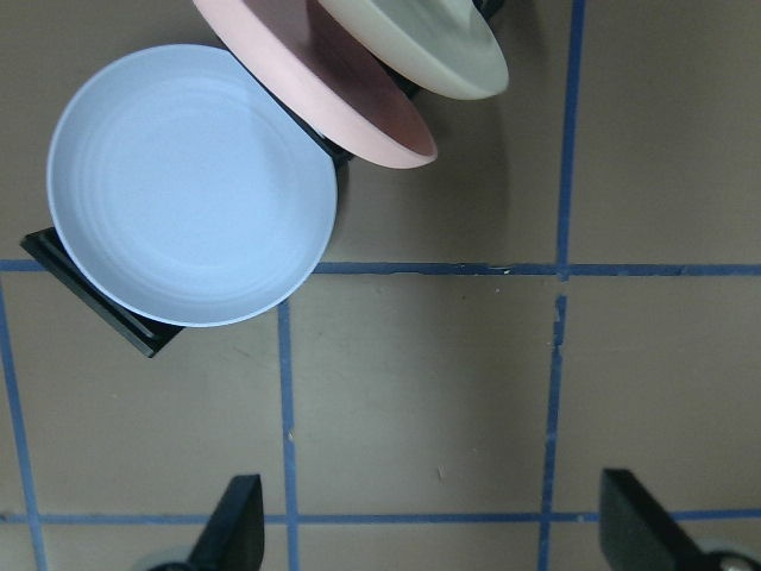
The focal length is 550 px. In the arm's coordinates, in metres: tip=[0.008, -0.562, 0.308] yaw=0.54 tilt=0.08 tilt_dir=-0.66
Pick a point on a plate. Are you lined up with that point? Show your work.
Plate: at (192, 195)
Where the gripper would land: (390, 286)
Offset right in the picture ≈ -0.156 m
Offset up in the picture ≈ 0.081 m
Picture right, in the arm's axes = (cos(yaw), sin(yaw)) = (cos(0.54), sin(0.54)) = (0.858, 0.514)
Picture up, in the arm's axes = (-sin(yaw), cos(yaw)) = (-0.514, 0.858)
Move = offset right × picture right + offset up × picture up = -0.156 × (0.858, 0.514) + 0.081 × (-0.514, 0.858) = (-0.175, -0.011) m
New position = tip + move = (0.008, -0.562) + (-0.175, -0.011) = (-0.167, -0.573) m
Length of the move = √((-0.175)² + (-0.011)²) = 0.175 m
Lined up (within 0.02 m)? 0.175 ≥ 0.02, so no
